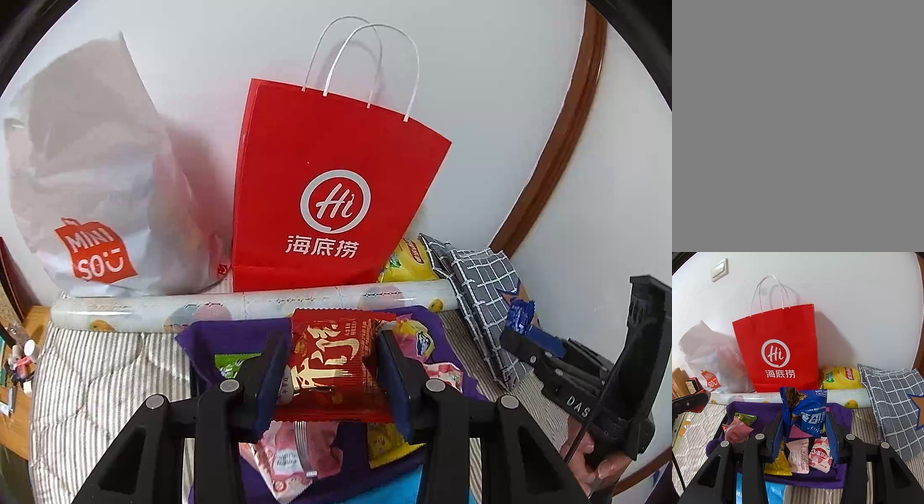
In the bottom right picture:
The spot at pixel <735, 445> has a depth from the camera of 6.9 cm.
The Euclidean distance from the pink pouch at pixel <739, 429> to the spot at pixel <845, 297> measures 45.0 cm.
The range from the camera to the pink pouch at pixel <739, 429> is 21.3 cm.
In the real scene, the purple cloth-lined tray at pixel <756, 409> and the blue foil cookie packet at pixel <811, 413> are separated by 27.7 cm, point to point.
Relative to the camera, the blue foil cookie packet at pixel <811, 413> sits at a depth of 10.5 cm.
The purple cloth-lined tray at pixel <756, 409> appears at a camera distance of 33.8 cm.
The spot at pixel <729, 413> is at a depth of 32.0 cm.
The spot at pixel <776, 405> lies at roughly 32.8 cm from the camera.
